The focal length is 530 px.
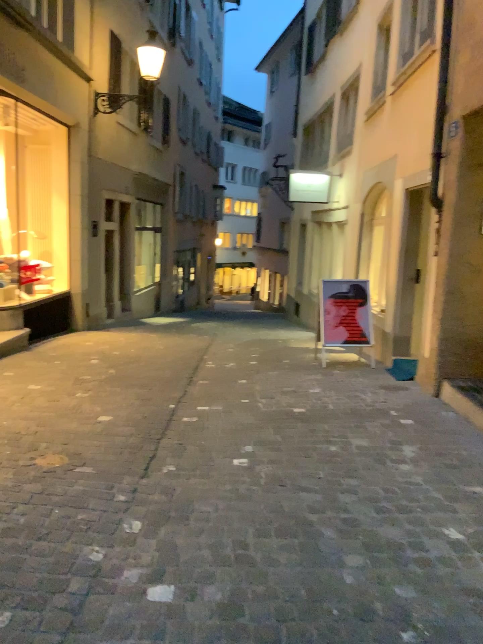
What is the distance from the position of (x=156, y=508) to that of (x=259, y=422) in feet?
5.29

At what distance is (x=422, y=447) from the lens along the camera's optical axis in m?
3.72

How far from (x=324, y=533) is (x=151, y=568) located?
0.84 m

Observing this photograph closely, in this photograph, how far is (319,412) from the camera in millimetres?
4523

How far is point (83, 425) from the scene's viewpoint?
3.94 m

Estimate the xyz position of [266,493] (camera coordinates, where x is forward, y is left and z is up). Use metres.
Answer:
(2.98, -0.15, -1.00)

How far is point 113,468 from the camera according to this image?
3.21 metres

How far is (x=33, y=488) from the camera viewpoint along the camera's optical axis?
2869 millimetres

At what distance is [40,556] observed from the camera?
2.28 metres

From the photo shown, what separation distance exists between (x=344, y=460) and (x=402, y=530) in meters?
0.89

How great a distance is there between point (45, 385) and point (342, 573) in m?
3.52

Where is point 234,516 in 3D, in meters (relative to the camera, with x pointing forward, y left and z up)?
(2.70, 0.03, -1.02)

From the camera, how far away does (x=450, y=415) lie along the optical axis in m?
4.43

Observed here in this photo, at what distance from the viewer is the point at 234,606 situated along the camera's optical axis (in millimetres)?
2004

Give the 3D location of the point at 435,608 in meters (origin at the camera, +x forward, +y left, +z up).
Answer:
(2.03, -0.74, -1.12)

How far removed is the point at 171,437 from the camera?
3.82 meters
